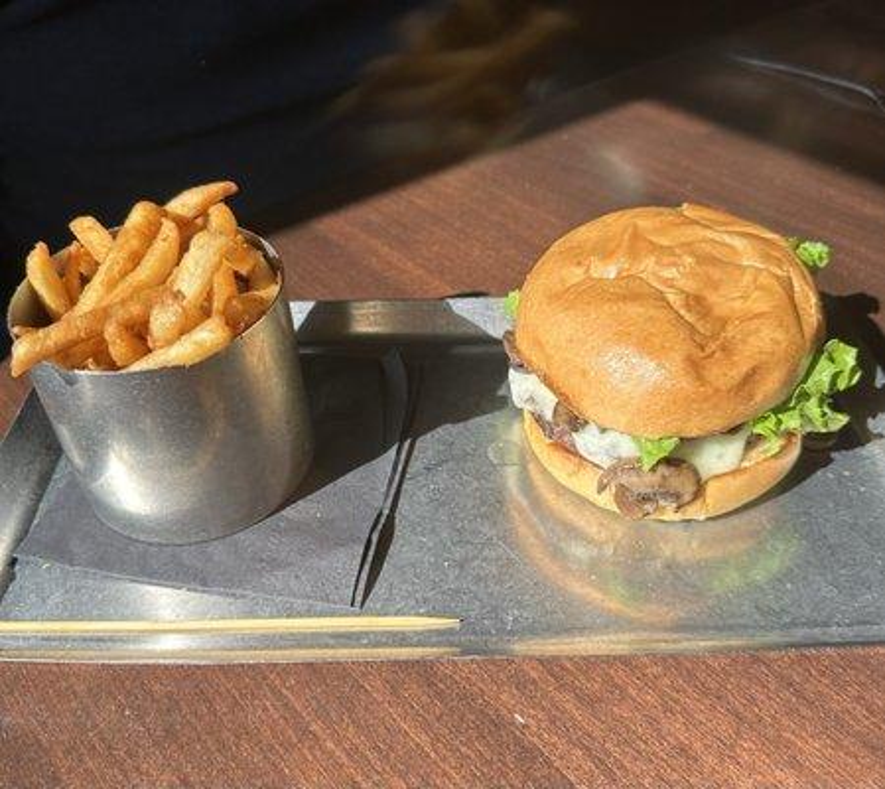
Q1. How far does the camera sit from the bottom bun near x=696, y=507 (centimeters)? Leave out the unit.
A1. 56.4

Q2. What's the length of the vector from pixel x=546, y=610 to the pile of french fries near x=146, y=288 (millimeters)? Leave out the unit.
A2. 176

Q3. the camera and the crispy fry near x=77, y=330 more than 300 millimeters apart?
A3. Yep.

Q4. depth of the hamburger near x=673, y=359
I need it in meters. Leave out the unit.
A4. 0.542

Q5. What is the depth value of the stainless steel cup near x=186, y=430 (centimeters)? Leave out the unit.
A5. 53.8

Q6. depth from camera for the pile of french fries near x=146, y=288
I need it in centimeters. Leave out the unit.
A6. 52.5

